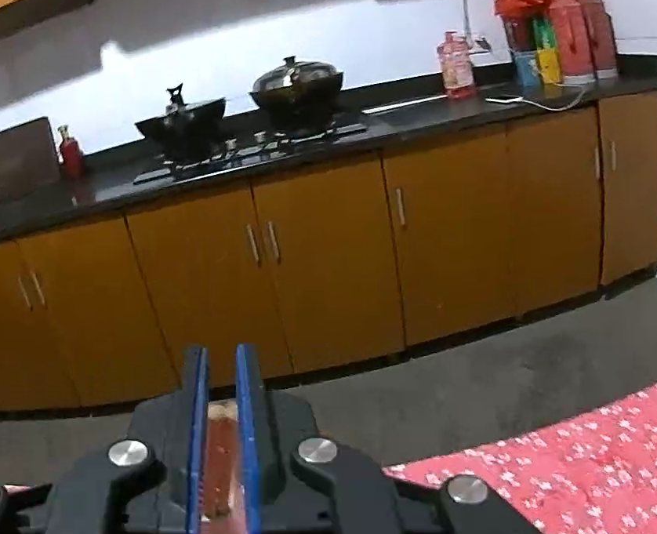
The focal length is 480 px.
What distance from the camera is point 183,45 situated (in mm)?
1673

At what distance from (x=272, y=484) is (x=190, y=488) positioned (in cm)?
1.4

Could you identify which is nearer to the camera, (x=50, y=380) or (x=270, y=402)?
(x=270, y=402)

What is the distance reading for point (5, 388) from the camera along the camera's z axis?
149.7 centimetres

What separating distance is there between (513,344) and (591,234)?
0.48 m

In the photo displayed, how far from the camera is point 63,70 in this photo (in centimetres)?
162.8

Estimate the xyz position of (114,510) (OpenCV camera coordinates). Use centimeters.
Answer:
(-3.1, 3.9, 6.3)

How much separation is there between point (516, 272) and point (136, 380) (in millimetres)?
1346

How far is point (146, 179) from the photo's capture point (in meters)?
1.42

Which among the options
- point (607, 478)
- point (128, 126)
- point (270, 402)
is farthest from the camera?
point (128, 126)

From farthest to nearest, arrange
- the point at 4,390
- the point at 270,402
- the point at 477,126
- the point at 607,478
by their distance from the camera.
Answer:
the point at 4,390, the point at 477,126, the point at 607,478, the point at 270,402

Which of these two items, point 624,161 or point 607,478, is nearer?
point 607,478

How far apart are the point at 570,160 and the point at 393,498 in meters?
1.64

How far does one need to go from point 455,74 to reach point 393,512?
1925mm

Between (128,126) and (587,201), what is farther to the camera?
(128,126)

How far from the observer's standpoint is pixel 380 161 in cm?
136.9

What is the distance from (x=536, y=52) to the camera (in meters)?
1.67

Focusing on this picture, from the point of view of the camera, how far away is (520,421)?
1275mm

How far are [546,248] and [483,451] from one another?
4.210ft

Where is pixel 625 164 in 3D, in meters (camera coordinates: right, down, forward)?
(1.090, -0.334, 1.478)

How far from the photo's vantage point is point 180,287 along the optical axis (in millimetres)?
1428

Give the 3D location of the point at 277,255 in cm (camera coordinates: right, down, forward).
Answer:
(-15.2, -3.5, 143.1)

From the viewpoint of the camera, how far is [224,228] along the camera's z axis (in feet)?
4.51
